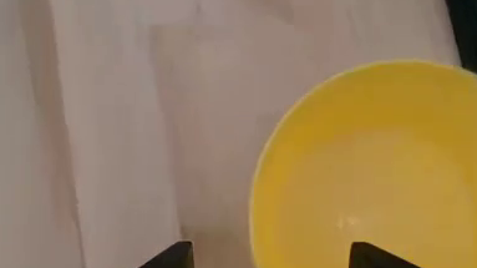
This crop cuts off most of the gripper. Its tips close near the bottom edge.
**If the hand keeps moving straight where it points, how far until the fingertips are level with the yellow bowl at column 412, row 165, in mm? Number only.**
89

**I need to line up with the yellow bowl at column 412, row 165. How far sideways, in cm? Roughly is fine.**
right: 7

